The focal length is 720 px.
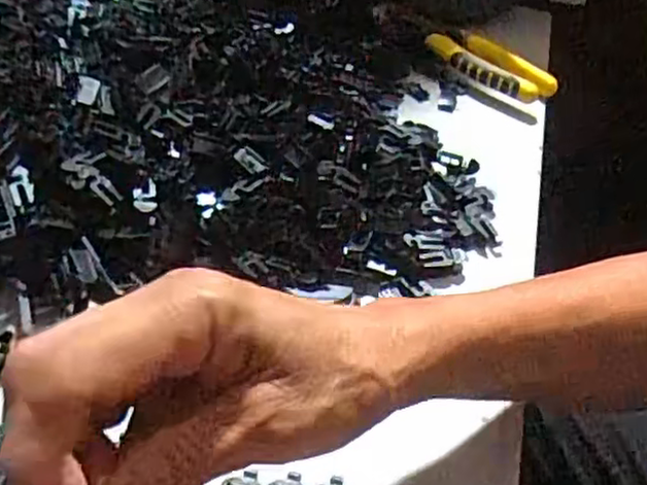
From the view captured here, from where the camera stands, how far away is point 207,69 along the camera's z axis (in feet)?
1.401

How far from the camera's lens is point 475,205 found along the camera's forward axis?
0.428 meters

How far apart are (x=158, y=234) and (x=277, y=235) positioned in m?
0.060

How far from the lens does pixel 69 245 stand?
1.212 ft

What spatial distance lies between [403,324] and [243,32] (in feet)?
0.893

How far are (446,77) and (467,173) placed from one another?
119 mm

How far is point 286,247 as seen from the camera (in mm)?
378

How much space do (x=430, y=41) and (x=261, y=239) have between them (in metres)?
0.259

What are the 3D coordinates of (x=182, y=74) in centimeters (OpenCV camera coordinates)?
(-8.0, -10.0, 42.4)

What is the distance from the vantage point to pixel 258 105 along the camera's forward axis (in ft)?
1.383

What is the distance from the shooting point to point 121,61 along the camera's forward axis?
435 mm

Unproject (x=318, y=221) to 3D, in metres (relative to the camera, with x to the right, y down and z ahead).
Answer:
(-0.001, -0.013, 0.390)

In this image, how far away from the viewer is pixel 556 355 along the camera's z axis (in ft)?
0.955

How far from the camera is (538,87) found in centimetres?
51.4

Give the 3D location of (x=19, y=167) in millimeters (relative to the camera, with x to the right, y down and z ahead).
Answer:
(-156, -41, 391)

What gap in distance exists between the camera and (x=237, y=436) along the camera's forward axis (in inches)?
8.55
